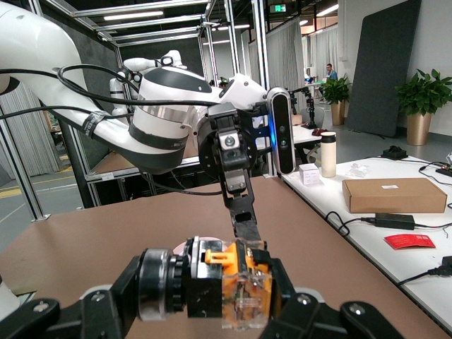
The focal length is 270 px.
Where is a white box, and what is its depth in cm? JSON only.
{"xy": [309, 173], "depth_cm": 126.9}
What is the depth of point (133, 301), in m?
0.129
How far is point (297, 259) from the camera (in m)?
0.771
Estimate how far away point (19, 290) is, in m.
0.795
